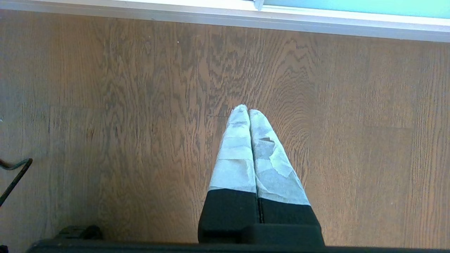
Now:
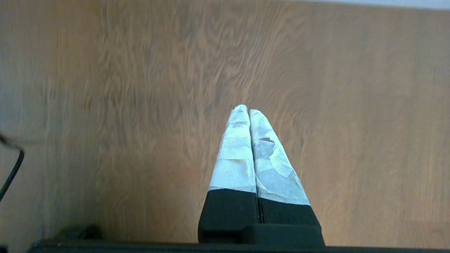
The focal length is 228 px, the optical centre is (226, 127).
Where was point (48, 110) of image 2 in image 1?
[51, 138]
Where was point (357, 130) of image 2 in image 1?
[358, 160]
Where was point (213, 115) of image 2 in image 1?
[214, 145]
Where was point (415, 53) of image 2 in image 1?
[416, 85]
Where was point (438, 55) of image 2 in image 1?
[439, 87]
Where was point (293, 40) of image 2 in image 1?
[295, 72]
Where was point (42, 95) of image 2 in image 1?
[45, 123]
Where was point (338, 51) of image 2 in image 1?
[340, 83]
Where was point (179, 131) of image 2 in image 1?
[181, 160]
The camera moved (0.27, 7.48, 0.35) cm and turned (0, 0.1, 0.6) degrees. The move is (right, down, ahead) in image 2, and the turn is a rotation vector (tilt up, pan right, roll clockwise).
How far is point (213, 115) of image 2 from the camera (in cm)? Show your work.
Same point in image 1: (214, 145)
Lens distortion: small
Without the rotation = (214, 145) rotated by (0, -0.1, -0.6) degrees = (214, 145)
Parallax in y = 145 - 115 = 30 px
Pixels from centre = 145 - 127 = 18 px
Depth = (focal length * move down - pixels from centre * move ahead) / parallax = (228 * 7.48 - 18 * 0.35) / 30 = (1705.44 - 6.3) / 30 = 1699.14 / 30 = 56.6 cm
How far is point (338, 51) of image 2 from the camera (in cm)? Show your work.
Same point in image 1: (340, 83)
Lens distortion: small
Without the rotation = (340, 83) rotated by (0, -0.1, -0.6) degrees = (339, 82)
Parallax in y = 82 - 51 = 31 px
Pixels from centre = 82 - 127 = -45 px
Depth = (focal length * move down - pixels from centre * move ahead) / parallax = (228 * 7.48 - (-45) * 0.35) / 31 = (1705.44 - (-15.75)) / 31 = 1721.19 / 31 = 55.5 cm
